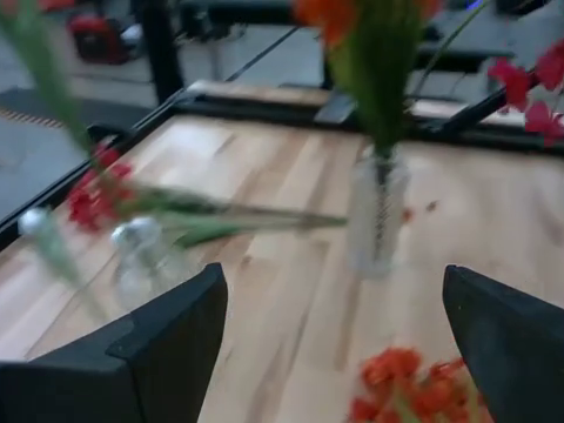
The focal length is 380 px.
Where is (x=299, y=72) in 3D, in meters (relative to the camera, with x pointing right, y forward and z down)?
(0.153, 3.335, -1.219)

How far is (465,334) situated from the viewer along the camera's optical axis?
0.092 metres

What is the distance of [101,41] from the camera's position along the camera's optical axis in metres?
3.540

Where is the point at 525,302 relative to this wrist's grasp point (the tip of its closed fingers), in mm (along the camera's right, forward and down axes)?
(35, -31, -1)

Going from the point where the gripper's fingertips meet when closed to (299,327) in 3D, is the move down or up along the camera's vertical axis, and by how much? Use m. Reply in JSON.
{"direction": "down", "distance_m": 0.087}

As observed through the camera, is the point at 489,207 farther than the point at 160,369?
Yes

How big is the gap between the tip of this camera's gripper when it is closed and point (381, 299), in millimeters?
284

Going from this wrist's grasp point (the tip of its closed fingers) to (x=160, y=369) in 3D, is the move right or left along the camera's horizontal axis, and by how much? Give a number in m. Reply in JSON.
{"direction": "left", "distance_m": 0.038}

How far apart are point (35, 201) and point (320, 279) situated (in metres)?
0.376

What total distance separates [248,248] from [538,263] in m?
0.323

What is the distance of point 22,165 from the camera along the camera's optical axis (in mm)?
2278

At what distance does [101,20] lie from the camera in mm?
3463

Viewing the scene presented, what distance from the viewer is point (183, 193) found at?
50.4 cm

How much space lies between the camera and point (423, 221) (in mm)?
464

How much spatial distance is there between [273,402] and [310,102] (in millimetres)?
567

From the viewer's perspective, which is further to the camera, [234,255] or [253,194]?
[253,194]

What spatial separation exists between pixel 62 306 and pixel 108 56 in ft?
12.602

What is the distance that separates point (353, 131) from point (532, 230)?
32.5cm

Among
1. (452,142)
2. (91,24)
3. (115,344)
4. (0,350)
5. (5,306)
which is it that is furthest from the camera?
(91,24)

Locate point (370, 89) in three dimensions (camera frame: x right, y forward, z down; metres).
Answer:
(0.067, 0.284, -0.092)

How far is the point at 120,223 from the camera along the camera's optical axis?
0.480 meters

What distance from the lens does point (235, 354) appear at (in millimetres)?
332

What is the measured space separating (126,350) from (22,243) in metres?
0.482

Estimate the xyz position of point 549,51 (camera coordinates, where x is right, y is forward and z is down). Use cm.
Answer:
(19.3, 26.2, -11.6)

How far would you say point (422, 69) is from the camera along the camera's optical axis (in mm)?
871

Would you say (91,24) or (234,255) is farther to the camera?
(91,24)

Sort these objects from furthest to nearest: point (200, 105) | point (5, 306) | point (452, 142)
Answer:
point (200, 105) → point (452, 142) → point (5, 306)
